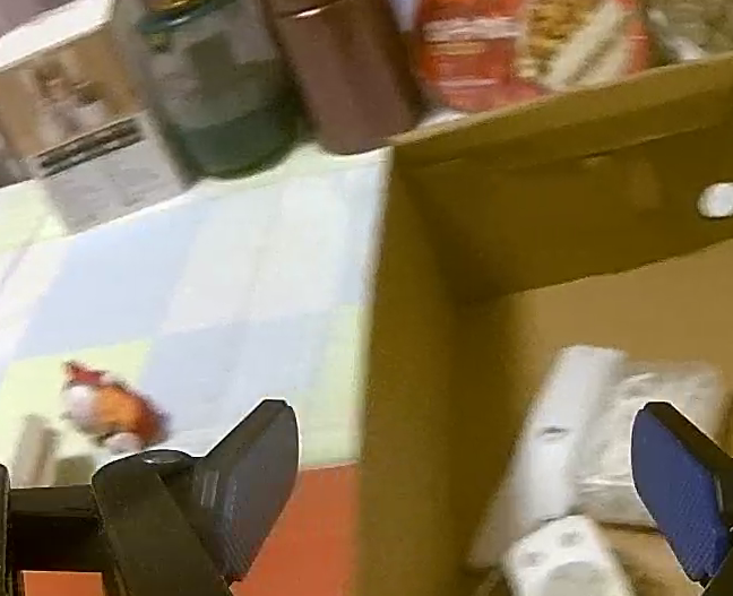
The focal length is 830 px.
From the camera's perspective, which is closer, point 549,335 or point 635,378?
point 635,378

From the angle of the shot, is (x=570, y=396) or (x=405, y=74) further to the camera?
(x=405, y=74)

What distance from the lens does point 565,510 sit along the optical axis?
15.18 inches

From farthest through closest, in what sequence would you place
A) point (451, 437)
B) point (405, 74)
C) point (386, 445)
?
point (405, 74) → point (451, 437) → point (386, 445)

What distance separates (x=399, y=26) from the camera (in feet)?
2.446

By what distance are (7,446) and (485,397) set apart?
35.9cm

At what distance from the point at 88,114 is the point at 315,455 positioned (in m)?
0.405

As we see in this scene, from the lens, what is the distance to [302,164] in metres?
0.751

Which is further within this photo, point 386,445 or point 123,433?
point 123,433

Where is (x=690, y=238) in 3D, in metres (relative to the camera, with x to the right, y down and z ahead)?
(0.198, -0.035, 0.492)

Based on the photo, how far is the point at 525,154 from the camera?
46.2 centimetres

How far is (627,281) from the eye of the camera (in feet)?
1.648

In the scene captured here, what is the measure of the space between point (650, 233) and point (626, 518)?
19.4 centimetres

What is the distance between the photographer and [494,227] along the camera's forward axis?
497 millimetres

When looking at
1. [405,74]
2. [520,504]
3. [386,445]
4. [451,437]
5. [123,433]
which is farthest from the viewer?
[405,74]

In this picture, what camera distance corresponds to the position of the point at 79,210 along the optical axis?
0.780 meters

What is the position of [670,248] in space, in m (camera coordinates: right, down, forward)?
(0.186, -0.029, 0.497)

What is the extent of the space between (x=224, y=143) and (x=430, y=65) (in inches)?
7.73

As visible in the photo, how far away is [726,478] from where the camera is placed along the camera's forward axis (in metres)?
0.095

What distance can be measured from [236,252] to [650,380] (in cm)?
37.4

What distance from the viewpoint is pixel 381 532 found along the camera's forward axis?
30.2 centimetres

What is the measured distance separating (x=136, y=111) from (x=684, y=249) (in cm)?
48.3

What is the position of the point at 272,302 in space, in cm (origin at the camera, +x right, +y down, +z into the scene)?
(-6.9, 0.4, 61.6)
